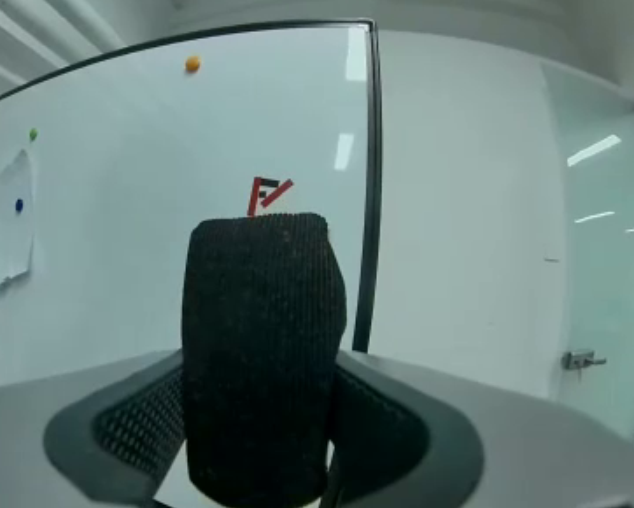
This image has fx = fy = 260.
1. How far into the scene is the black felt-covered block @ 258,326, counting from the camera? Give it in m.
0.089 m
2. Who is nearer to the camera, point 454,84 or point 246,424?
Point 246,424
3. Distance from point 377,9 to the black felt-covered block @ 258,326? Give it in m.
2.004 m
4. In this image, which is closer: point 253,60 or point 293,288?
Point 293,288
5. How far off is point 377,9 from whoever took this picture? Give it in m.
1.287 m
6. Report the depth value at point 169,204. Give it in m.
0.354 m
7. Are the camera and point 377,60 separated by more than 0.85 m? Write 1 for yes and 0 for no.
0
